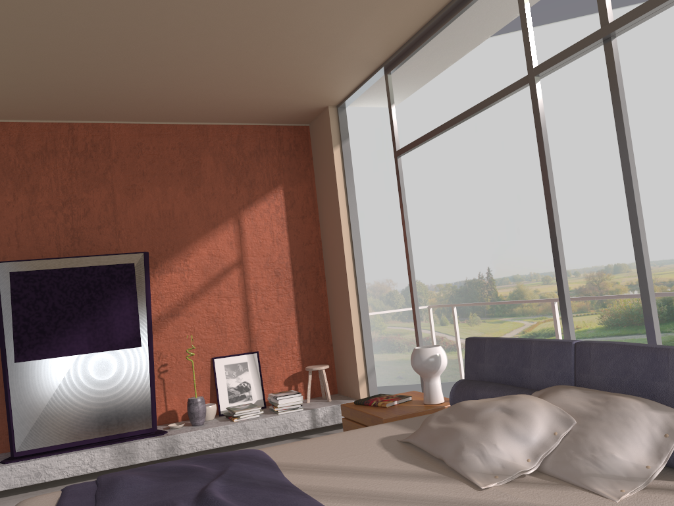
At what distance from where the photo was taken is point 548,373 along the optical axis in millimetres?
2715

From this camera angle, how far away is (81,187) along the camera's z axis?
539cm

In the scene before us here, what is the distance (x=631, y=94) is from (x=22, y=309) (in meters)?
21.2

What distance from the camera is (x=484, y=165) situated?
21872 mm

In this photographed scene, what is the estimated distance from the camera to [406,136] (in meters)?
22.8

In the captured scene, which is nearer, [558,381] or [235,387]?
[558,381]

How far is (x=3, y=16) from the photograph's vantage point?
352 cm

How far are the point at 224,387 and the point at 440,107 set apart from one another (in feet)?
62.0

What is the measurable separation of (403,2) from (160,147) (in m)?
2.90

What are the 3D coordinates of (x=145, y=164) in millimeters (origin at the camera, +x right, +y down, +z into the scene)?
(-1845, -854, 5632)

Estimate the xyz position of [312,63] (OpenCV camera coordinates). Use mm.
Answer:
(-199, -1527, 4712)

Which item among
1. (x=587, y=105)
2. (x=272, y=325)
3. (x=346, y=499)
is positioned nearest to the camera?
(x=346, y=499)

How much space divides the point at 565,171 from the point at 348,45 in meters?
18.5

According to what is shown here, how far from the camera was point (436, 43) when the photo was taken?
15.0ft

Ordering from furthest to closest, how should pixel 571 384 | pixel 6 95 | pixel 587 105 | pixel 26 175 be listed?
pixel 587 105 > pixel 26 175 > pixel 6 95 > pixel 571 384

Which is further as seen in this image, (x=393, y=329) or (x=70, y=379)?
(x=393, y=329)

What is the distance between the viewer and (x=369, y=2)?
382 cm

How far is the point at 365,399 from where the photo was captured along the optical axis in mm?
3786

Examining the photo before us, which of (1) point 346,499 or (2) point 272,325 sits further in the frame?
(2) point 272,325

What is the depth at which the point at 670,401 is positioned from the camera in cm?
213

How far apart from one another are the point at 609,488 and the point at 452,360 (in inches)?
814

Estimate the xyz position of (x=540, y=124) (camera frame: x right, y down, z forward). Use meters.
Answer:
(1.14, -0.71, 3.26)

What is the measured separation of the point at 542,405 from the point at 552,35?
72.5ft
